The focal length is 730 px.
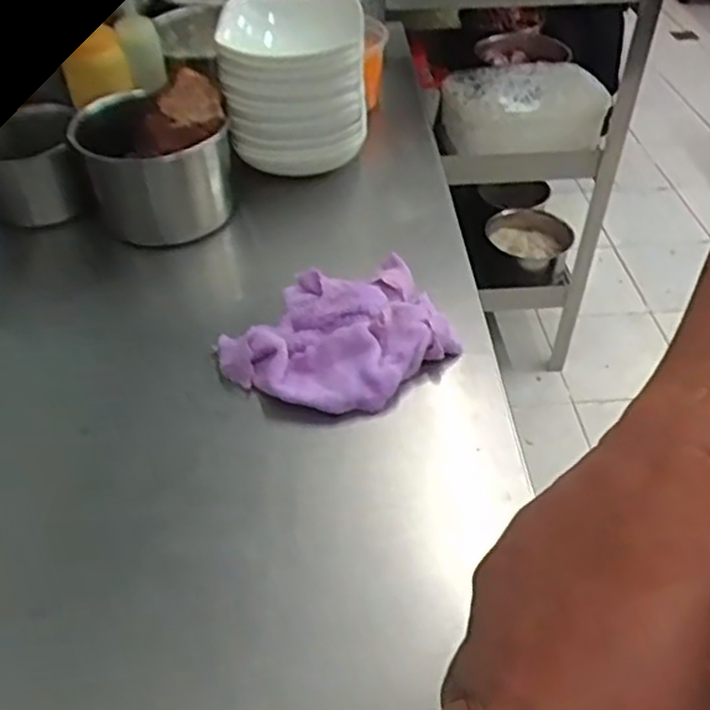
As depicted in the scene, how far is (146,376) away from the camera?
618mm

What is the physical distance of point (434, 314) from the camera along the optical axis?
23.89 inches

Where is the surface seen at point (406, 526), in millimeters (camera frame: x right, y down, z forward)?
(35, 117, 501)

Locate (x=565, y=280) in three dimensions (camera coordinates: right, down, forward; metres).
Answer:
(0.490, -0.174, 1.706)

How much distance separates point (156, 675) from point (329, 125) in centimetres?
52.7

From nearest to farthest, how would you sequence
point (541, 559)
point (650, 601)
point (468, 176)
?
1. point (650, 601)
2. point (541, 559)
3. point (468, 176)

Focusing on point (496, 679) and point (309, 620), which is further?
point (309, 620)

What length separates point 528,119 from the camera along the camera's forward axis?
1.354 m

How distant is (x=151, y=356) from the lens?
2.121 feet

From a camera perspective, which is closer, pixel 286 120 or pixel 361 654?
pixel 361 654

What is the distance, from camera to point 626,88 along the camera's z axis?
4.534ft

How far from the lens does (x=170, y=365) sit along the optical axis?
63.8 cm

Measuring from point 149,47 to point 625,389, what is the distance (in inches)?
55.53

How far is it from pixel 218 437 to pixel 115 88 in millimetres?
403

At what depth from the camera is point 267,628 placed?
454mm

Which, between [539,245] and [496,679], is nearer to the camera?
[496,679]

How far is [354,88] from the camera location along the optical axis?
2.434ft

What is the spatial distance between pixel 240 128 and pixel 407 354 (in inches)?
12.71

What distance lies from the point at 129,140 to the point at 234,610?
0.432 m

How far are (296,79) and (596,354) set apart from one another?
134.0cm

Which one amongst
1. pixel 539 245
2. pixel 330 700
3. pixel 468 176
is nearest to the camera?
pixel 330 700

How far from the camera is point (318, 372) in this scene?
588mm

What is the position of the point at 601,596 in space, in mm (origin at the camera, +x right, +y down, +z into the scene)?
(74, 72, 220)
